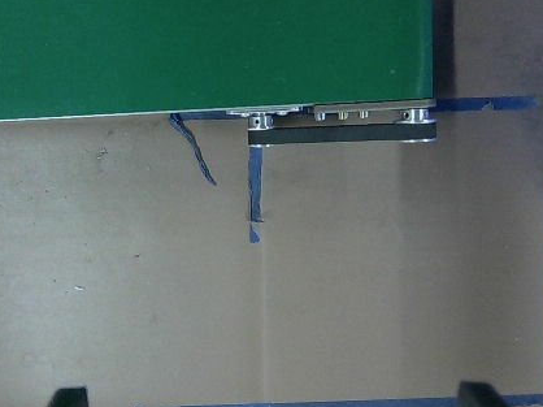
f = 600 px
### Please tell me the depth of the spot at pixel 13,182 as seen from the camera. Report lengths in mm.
About 447 millimeters

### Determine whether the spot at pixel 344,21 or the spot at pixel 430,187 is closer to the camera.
The spot at pixel 344,21

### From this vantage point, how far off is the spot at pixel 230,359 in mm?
About 482 millimeters

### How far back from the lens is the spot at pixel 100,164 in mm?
About 449 millimeters

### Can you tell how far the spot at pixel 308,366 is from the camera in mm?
About 487 millimeters

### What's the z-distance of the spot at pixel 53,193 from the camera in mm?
About 451 millimeters

